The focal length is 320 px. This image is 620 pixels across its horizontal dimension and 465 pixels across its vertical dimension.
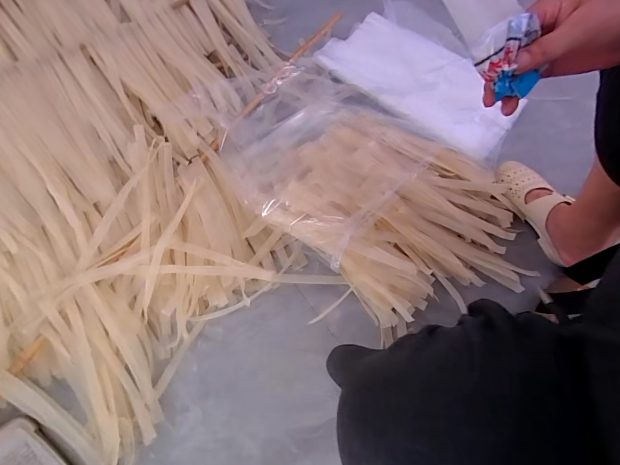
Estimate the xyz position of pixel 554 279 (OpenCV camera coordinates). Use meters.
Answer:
(0.508, 0.097, 0.671)

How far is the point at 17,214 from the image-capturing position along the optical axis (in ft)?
1.977

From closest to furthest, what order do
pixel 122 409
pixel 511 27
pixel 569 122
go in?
1. pixel 511 27
2. pixel 122 409
3. pixel 569 122

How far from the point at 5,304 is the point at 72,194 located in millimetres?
242

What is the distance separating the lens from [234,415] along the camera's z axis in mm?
604

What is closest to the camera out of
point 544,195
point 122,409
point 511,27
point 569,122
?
point 511,27

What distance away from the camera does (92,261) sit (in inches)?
24.16

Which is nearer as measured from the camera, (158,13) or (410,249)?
(410,249)

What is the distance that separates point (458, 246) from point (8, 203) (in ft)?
2.818

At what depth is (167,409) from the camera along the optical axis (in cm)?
59.8

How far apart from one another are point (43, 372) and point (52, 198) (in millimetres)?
329

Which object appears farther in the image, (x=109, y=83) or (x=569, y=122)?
(x=569, y=122)

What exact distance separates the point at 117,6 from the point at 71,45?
13.2 centimetres

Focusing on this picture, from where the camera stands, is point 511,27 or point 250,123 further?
point 250,123

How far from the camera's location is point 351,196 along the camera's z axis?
62.9 centimetres

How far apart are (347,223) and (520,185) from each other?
38.5cm

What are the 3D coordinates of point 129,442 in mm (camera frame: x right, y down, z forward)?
(-320, 372, 573)

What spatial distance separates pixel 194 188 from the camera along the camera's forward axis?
641mm

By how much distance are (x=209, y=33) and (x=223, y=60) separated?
0.069m

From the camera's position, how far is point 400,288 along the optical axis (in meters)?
0.605

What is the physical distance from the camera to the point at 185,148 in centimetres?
68.3

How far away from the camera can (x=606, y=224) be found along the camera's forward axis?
530 mm

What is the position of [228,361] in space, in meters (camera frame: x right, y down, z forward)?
(-0.157, 0.249, 0.622)
